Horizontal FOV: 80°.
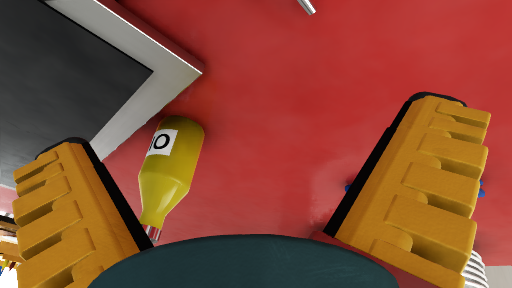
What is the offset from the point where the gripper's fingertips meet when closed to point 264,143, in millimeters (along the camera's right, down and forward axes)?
(13, -2, 226)

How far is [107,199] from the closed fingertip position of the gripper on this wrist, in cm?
5.3

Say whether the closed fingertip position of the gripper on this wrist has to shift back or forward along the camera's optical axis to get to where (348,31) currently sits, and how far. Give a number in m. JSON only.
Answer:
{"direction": "forward", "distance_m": 0.088}

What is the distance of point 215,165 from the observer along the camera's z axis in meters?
0.41

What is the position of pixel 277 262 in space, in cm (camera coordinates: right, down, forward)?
(0.3, 1.7, 4.2)

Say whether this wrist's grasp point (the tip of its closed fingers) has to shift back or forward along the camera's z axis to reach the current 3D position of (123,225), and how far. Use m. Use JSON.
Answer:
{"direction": "back", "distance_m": 0.042}

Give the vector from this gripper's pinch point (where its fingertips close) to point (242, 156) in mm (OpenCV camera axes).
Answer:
(-13, 14, 259)

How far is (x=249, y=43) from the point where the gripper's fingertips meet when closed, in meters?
0.13

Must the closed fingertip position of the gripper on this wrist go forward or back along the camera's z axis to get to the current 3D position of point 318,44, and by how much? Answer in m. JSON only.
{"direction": "forward", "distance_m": 0.101}

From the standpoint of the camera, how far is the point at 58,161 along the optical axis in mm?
99

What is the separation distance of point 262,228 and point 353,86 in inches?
17.26

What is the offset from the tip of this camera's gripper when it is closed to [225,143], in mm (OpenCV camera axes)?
(-32, -2, 239)

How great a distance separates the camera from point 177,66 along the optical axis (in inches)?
9.57

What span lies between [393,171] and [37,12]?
25.6cm

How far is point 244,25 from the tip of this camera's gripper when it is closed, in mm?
129

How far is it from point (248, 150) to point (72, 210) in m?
0.29

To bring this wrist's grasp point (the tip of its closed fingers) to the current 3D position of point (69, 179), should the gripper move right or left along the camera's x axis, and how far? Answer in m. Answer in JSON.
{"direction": "left", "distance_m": 0.052}

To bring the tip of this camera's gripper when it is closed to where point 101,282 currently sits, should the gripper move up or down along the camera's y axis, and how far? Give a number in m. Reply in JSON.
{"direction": "down", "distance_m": 0.021}

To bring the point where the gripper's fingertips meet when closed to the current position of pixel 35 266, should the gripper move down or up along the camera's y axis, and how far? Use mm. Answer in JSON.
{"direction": "down", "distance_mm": 26}

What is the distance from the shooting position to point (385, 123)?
0.926 feet
